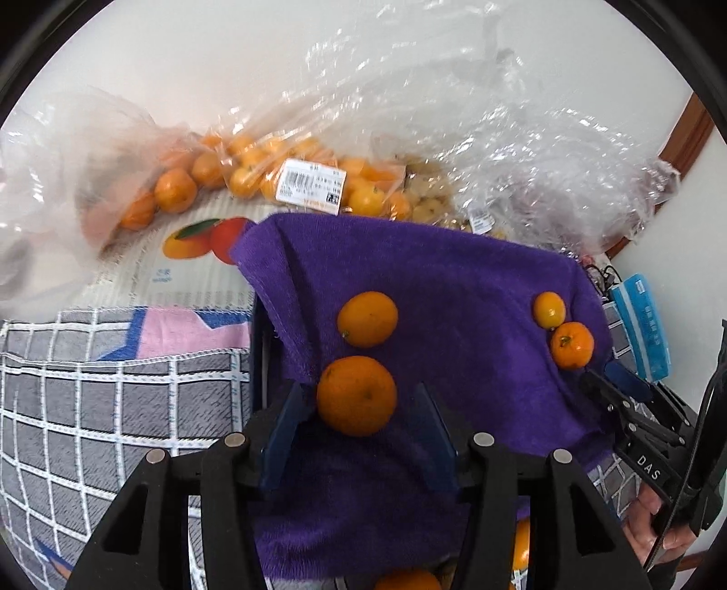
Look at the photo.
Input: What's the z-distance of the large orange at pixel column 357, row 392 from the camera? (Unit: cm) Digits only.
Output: 12.7
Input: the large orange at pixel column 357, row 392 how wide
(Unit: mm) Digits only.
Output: 40
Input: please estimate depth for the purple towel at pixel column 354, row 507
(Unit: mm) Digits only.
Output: 117
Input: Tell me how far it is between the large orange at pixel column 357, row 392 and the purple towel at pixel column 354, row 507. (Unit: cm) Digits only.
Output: 6.2
